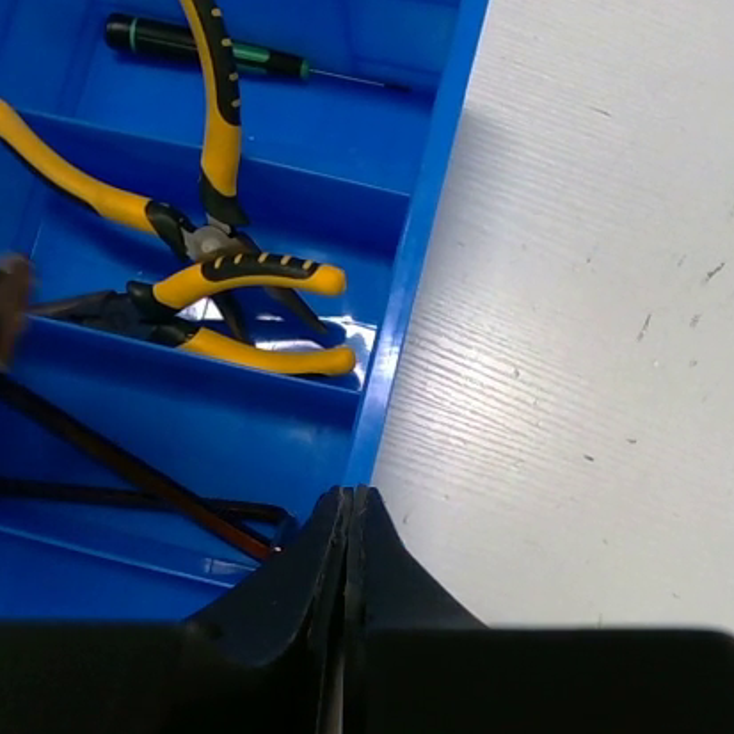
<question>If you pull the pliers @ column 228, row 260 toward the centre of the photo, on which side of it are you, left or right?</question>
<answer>right</answer>
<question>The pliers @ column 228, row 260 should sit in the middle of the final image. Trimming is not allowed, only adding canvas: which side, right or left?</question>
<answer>left</answer>
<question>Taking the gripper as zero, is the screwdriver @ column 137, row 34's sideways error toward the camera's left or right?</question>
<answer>left</answer>
